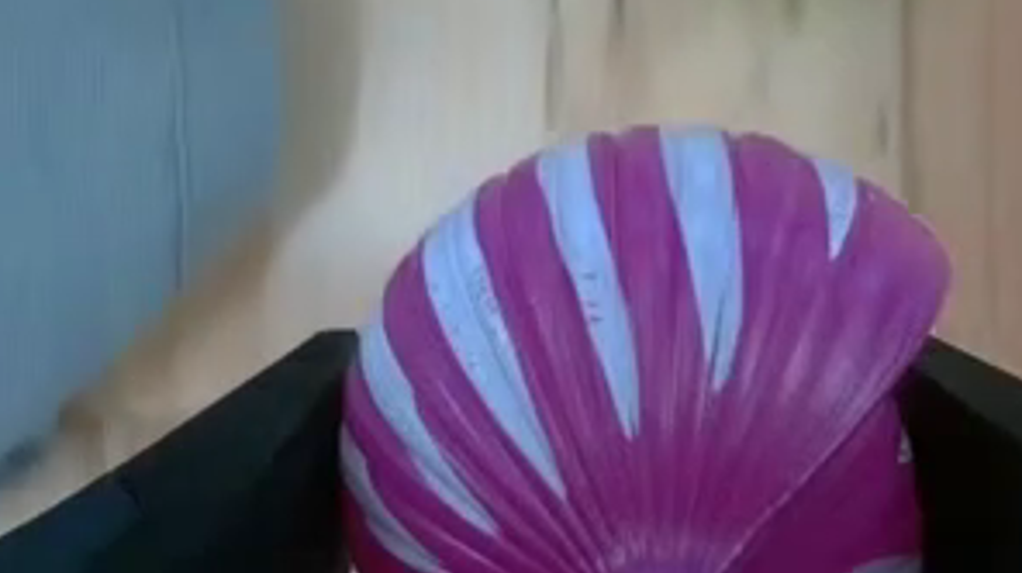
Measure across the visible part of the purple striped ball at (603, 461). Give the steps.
True size ≈ 4.1 cm
Edge pixels: (343, 456), (909, 468)
Size in pixels = √((909 - 343)² + (468 - 456)²) = 566 px
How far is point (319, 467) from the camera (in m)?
0.085
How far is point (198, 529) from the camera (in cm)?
6.7
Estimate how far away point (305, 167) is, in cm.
17.1
